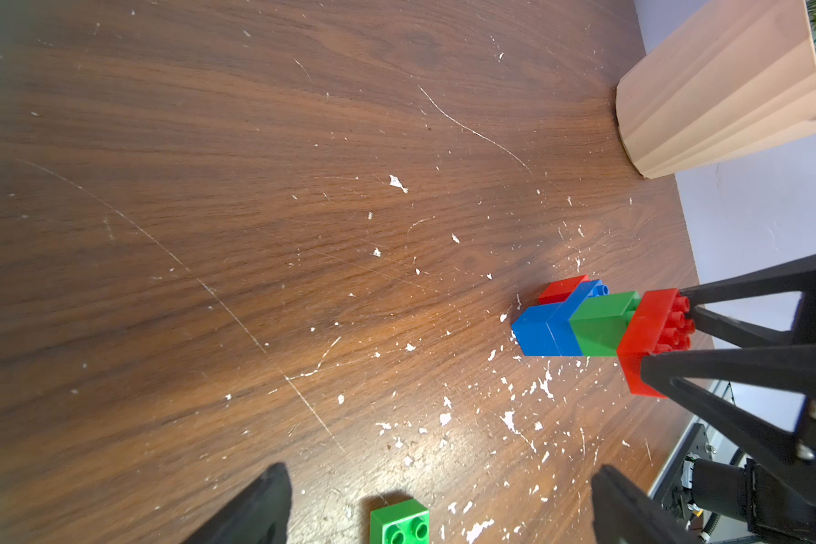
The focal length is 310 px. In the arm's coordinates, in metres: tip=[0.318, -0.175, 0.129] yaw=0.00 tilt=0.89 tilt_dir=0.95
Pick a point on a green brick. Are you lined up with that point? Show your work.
Green brick: pixel (399, 522)
Spot straight below the gripper: (330, 413)
Gap right in the image ≈ 0.039 m
Gap up in the image ≈ -0.058 m
Image right, in the arm's axes = (cos(yaw), sin(yaw)) = (cos(0.00), sin(0.00)) = (1.000, 0.000)
Image up, in the arm's axes = (-sin(yaw), cos(yaw)) = (0.000, 1.000)
Move = gap right · image right + gap up · image up = 0.039 · (1.000, 0.000) + (-0.058) · (0.000, 1.000) = (0.039, -0.058) m
Target = tip + move = (0.318, -0.175) + (0.039, -0.058) = (0.357, -0.233) m
Length of the move = √(0.039² + (-0.058)²) = 0.070 m
Lined up (within 0.02 m)? 0.070 ≥ 0.02, so no
